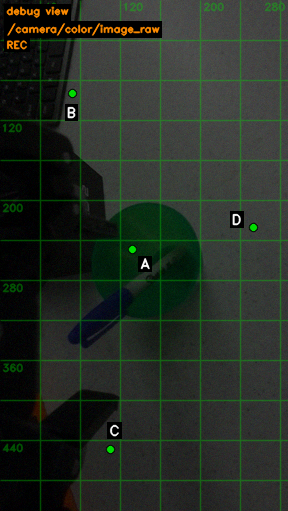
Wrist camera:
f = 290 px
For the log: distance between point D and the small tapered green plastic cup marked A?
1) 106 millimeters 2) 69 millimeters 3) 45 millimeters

1)

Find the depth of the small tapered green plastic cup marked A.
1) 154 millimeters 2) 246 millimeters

2)

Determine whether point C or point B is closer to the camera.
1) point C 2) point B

1)

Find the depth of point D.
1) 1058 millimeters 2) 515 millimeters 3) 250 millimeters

3)

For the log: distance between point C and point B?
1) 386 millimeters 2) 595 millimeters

1)

